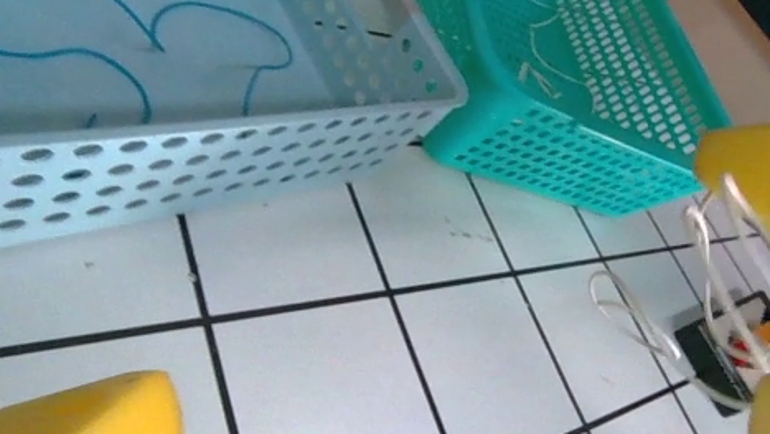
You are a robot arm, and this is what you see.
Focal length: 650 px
Q1. Would the horizontal pixel coordinate of the centre be larger than that of the teal basket seen at (624,136)?
(1) yes
(2) no
A1. 2

Q2. Is a right pan the correct fix for the blue basket seen at (150,48) being off-centre?
(1) yes
(2) no
A2. 2

